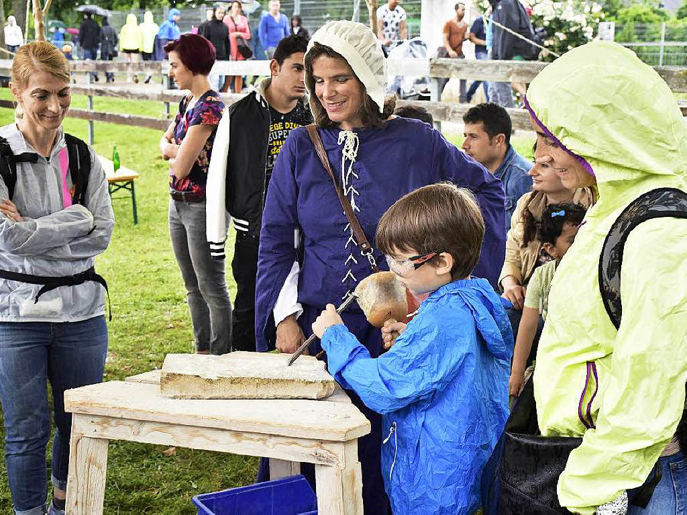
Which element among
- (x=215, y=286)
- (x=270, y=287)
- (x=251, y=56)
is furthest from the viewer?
(x=251, y=56)

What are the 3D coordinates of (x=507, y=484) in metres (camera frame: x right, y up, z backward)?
(0.35, -0.49, -1.76)

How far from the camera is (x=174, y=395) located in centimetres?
225

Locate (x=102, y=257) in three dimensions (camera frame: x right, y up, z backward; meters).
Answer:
(-2.56, 0.00, -8.60)

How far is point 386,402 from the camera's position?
214cm

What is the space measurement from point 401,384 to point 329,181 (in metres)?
0.91

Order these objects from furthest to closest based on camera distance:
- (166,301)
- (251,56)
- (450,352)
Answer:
(251,56) > (166,301) > (450,352)

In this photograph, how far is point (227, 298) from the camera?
201 inches

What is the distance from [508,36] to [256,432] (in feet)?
29.4

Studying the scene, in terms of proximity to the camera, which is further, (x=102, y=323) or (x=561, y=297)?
(x=102, y=323)

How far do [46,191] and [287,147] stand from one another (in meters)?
0.91

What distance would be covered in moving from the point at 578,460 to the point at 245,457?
285 cm

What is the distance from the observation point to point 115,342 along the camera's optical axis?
596cm

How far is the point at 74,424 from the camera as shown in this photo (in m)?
2.22

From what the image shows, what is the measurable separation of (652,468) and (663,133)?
641 millimetres

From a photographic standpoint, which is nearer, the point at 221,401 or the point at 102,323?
the point at 221,401

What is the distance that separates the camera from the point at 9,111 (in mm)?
15891

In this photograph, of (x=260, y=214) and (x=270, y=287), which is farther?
(x=260, y=214)

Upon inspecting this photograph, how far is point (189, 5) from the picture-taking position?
33.0 m

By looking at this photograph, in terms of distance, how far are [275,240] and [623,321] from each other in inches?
62.7

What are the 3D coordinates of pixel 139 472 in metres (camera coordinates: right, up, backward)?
(-1.00, -1.05, -3.96)

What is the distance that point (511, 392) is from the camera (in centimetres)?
352

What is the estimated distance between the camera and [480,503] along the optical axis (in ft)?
7.47
